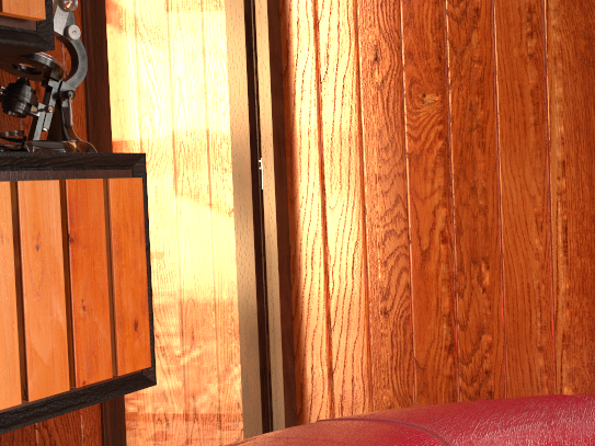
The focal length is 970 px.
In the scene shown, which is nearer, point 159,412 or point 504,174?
point 504,174

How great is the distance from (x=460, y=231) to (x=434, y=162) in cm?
18

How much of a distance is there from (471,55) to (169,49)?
833 mm

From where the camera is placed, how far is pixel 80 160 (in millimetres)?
1491

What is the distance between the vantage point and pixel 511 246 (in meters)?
2.27

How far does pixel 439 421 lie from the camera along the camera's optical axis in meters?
0.76

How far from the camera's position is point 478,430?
0.76 meters

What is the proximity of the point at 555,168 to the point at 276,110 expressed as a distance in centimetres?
74

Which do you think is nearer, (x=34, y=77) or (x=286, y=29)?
(x=34, y=77)

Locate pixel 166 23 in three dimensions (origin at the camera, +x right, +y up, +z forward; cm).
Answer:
(-36, 54, 263)

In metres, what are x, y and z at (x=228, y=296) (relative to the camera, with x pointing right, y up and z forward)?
(-0.18, -0.20, 2.61)

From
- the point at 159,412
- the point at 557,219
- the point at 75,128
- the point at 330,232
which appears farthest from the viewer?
the point at 159,412

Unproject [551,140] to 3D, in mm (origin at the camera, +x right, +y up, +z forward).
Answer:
(580, 187, 2211)

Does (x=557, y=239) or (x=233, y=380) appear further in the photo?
(x=233, y=380)

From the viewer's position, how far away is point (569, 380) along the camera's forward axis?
2.22 meters

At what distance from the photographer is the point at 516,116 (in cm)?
225

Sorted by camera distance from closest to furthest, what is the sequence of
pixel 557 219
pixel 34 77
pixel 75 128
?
1. pixel 34 77
2. pixel 75 128
3. pixel 557 219

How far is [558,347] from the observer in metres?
2.23

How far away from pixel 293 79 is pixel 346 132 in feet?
0.70

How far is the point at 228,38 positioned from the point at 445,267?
2.72 ft

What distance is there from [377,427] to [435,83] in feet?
5.57

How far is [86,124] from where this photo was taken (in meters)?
1.93

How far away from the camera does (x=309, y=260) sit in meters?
2.55
